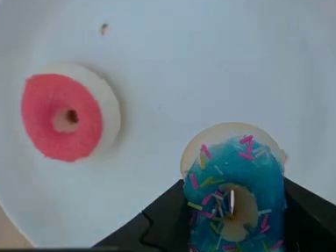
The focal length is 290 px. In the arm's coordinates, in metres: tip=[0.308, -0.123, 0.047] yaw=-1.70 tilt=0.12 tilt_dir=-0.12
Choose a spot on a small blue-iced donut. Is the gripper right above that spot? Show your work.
Small blue-iced donut: pixel (235, 208)
Spot straight below the gripper: (229, 183)
Offset right in the picture ≈ 0.000 m
Offset up in the picture ≈ 0.001 m
Picture right, in the arm's axes = (cos(yaw), sin(yaw)) = (cos(-1.70), sin(-1.70)) = (-0.129, -0.992)
Picture up, in the arm's axes = (-sin(yaw), cos(yaw)) = (0.992, -0.129)
Move = offset right × picture right + offset up × picture up = 0.000 × (-0.129, -0.992) + 0.001 × (0.992, -0.129) = (0.001, 0.000) m
New position = tip + move = (0.308, -0.123) + (0.001, 0.000) = (0.309, -0.123) m
Distance to move = √(0.001² + 0.000²) = 0.001 m
Lined up (within 0.02 m)? 0.001 < 0.02, so yes
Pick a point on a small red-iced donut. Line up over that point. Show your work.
Small red-iced donut: pixel (70, 115)
Spot straight below the gripper: (229, 183)
Offset right in the picture ≈ -0.077 m
Offset up in the picture ≈ 0.021 m
Picture right, in the arm's axes = (cos(yaw), sin(yaw)) = (cos(-1.70), sin(-1.70)) = (-0.129, -0.992)
Picture up, in the arm's axes = (-sin(yaw), cos(yaw)) = (0.992, -0.129)
Move = offset right × picture right + offset up × picture up = -0.077 × (-0.129, -0.992) + 0.021 × (0.992, -0.129) = (0.031, 0.074) m
New position = tip + move = (0.308, -0.123) + (0.031, 0.074) = (0.339, -0.049) m
Distance to move = √(0.031² + 0.074²) = 0.080 m
Lined up already (within 0.02 m)? 0.080 ≥ 0.02, so no
